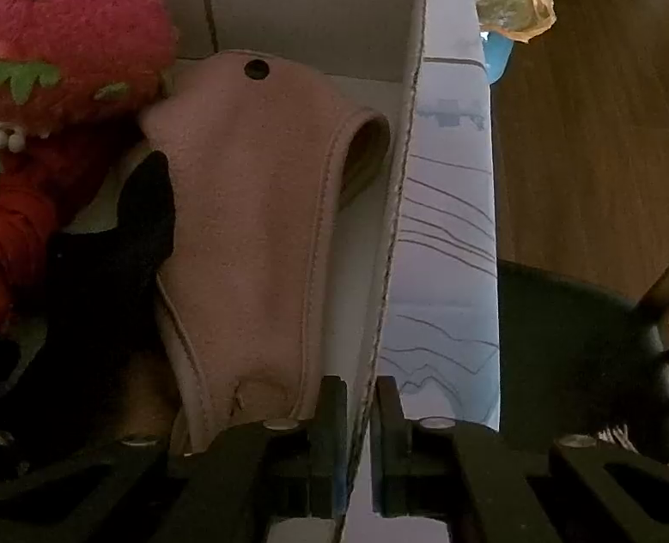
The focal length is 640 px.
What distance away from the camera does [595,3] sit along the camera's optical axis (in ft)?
4.799

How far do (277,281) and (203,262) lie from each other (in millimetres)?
28

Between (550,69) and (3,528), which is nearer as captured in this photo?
(3,528)

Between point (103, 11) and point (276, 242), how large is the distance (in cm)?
11.4

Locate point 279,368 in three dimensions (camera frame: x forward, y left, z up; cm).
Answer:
(22.0, 1.9, -3.3)

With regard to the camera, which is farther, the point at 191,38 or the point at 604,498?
the point at 191,38

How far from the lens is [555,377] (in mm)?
661

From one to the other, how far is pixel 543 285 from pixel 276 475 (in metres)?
0.672

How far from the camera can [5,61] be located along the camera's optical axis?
211 millimetres

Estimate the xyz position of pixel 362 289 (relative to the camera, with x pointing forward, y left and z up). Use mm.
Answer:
(262, -11, -7)

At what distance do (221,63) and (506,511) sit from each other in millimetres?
258

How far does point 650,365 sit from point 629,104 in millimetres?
848

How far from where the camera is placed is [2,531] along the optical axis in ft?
0.195

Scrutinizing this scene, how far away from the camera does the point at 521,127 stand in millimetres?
1250

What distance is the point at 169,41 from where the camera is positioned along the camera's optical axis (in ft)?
0.832

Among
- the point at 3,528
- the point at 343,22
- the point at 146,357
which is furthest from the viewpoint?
the point at 343,22

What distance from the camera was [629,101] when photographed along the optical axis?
50.80 inches

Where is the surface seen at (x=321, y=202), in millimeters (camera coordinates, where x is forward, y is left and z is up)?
(250, 5, 27)

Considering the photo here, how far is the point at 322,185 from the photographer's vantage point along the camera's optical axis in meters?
0.253

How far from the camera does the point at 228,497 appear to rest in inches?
2.91

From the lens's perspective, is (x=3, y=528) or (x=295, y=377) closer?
(x=3, y=528)

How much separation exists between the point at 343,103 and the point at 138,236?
4.19 inches

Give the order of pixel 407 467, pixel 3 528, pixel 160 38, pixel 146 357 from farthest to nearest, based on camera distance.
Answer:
pixel 160 38 → pixel 146 357 → pixel 407 467 → pixel 3 528
